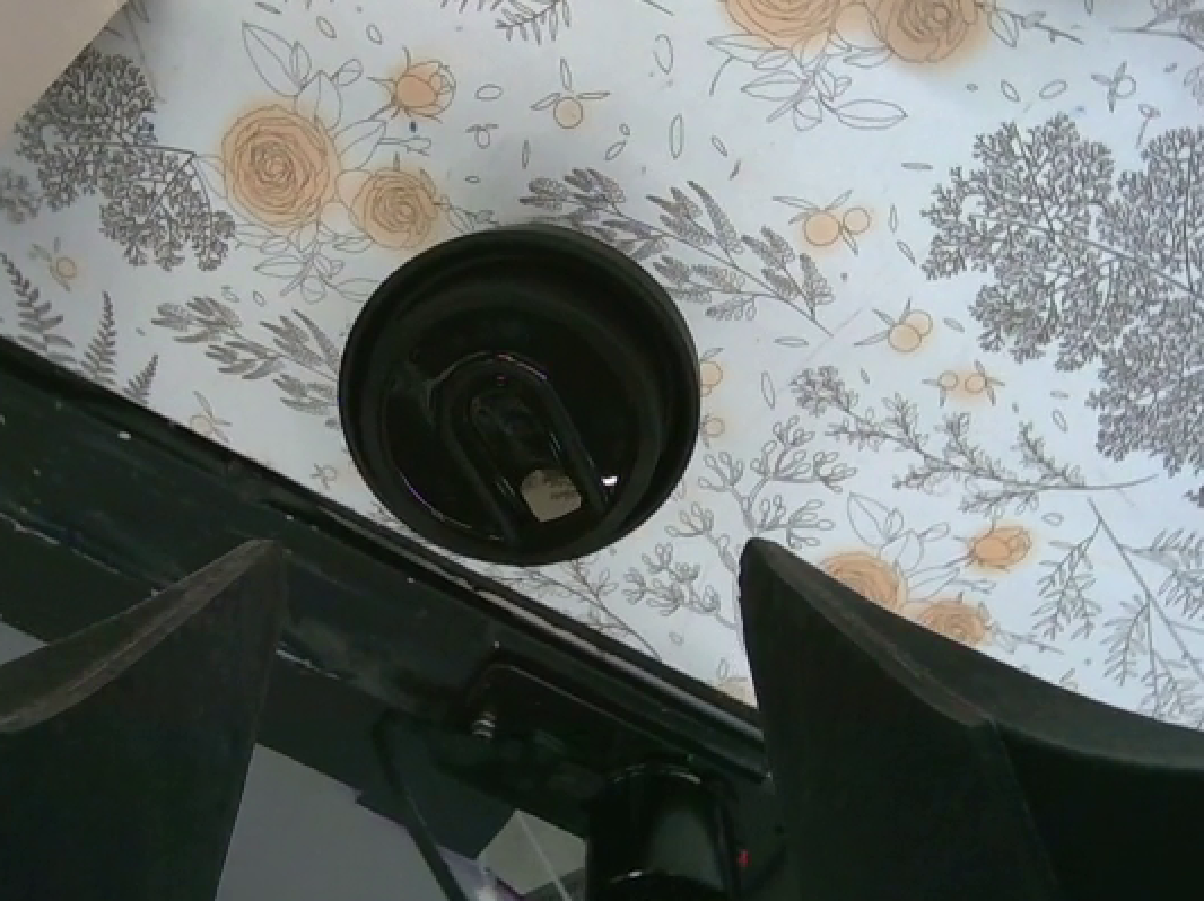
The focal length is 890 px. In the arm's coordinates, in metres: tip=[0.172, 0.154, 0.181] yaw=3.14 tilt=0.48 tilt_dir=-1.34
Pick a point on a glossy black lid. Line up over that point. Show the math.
Glossy black lid: at (520, 394)
Going straight down, the gripper lands at: (544, 424)
Offset right in the picture ≈ -0.005 m
Offset up in the picture ≈ 0.006 m
Picture right, in the arm's axes = (cos(yaw), sin(yaw)) = (cos(3.14), sin(3.14)) = (-1.000, 0.002)
Picture up, in the arm's axes = (-sin(yaw), cos(yaw)) = (-0.002, -1.000)
Move = offset right * picture right + offset up * picture up = -0.005 * (-1.000, 0.002) + 0.006 * (-0.002, -1.000) = (0.005, -0.006) m
Goal = tip + move = (0.172, 0.154) + (0.005, -0.006) = (0.177, 0.148) m
Length of the move = sqrt(0.005^2 + (-0.006)^2) = 0.008 m
Lined up before the move (within 0.02 m)? 0.008 < 0.02, so yes
